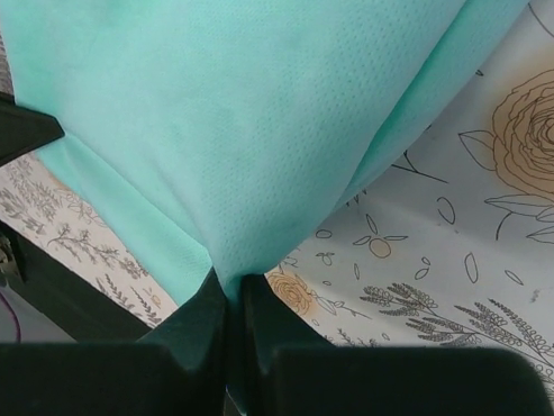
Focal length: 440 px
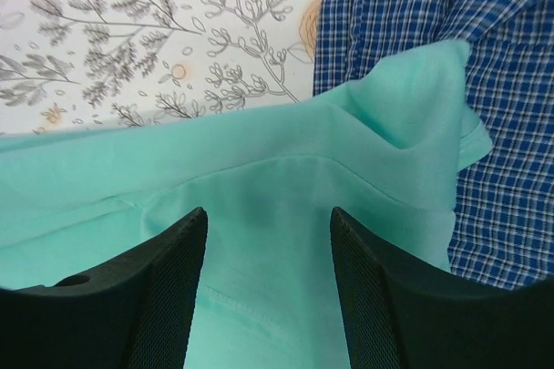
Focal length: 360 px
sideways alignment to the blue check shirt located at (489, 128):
right: 4 inches
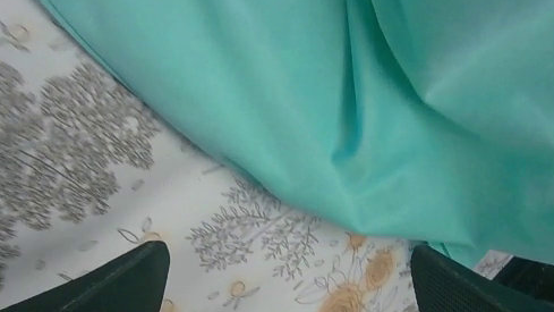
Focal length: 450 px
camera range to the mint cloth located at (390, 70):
9 inches
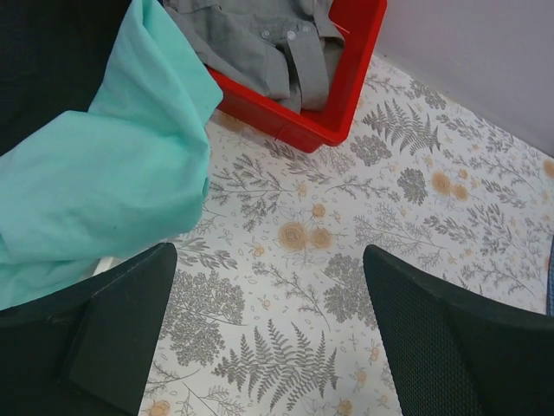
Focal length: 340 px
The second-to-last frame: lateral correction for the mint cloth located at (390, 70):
right: 2 inches
